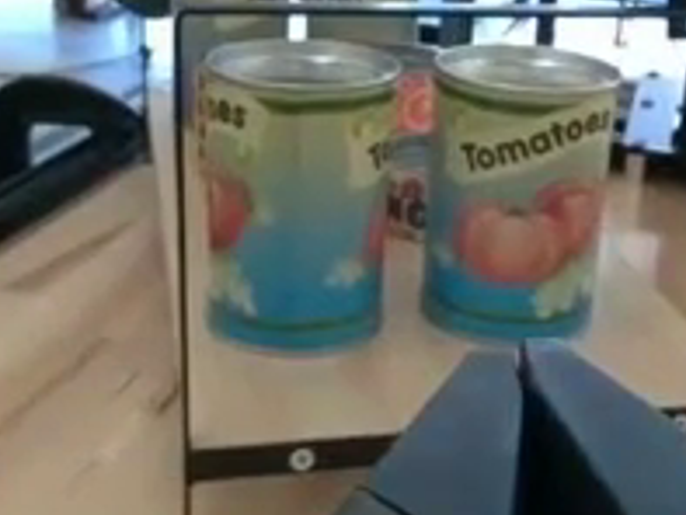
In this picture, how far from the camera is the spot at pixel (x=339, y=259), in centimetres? 39.7 centimetres
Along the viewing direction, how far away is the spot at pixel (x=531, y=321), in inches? 16.2 inches
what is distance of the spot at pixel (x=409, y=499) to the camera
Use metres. 0.073 metres
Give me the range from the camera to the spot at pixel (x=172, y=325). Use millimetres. 520 millimetres
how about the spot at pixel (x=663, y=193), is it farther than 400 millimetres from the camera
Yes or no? Yes
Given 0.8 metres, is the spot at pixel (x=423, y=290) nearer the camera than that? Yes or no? Yes
